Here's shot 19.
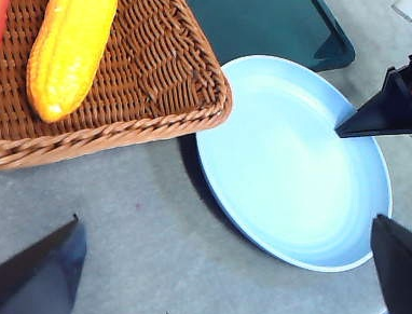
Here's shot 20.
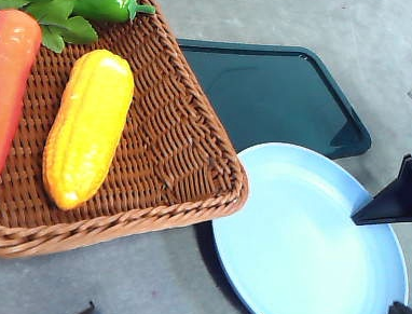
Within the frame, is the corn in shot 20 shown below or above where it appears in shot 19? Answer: below
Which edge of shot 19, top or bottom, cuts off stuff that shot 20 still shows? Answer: top
